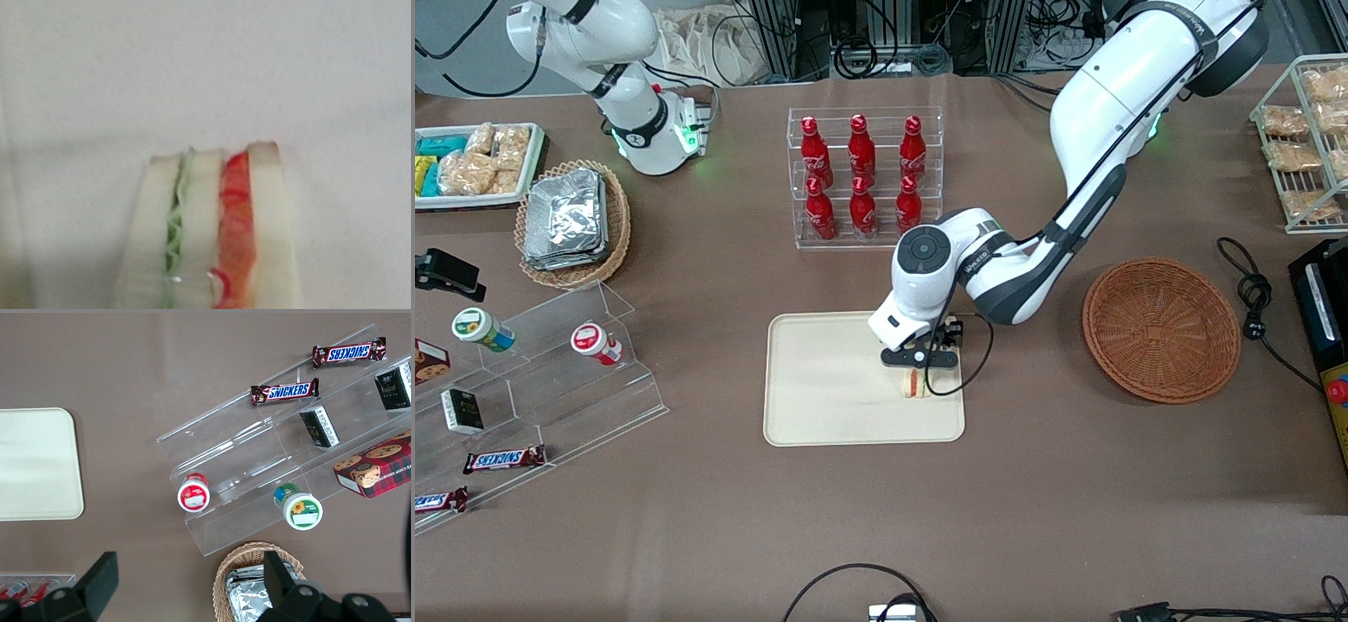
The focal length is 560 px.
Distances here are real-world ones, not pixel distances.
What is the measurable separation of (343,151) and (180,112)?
0.205ft

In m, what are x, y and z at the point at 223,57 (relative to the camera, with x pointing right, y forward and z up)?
(0.007, 0.213, 0.035)

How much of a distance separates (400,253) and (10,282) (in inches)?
5.81

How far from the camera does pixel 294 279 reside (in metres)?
0.169

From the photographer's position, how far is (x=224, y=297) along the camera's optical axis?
0.526 ft

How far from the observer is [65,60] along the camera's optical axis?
8.55 inches

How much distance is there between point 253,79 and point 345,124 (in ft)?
0.123

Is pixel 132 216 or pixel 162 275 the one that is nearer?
pixel 162 275

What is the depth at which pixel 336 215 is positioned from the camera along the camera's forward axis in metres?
0.208

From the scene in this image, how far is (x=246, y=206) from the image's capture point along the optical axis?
18.7cm

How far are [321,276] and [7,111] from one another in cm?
13.2

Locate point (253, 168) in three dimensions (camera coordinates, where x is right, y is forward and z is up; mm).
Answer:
(17, 200, -5)

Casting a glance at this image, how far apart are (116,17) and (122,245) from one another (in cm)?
8.4

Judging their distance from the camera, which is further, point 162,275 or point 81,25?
point 81,25

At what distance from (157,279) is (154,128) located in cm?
6.5

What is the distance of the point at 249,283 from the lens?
0.536 feet

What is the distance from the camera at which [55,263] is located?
0.214 meters

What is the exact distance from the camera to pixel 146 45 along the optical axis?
0.707ft

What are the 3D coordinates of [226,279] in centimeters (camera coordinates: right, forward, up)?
(0.6, 16.5, -3.7)

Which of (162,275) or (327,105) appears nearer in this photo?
(162,275)

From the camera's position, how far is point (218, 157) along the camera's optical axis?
0.209 m
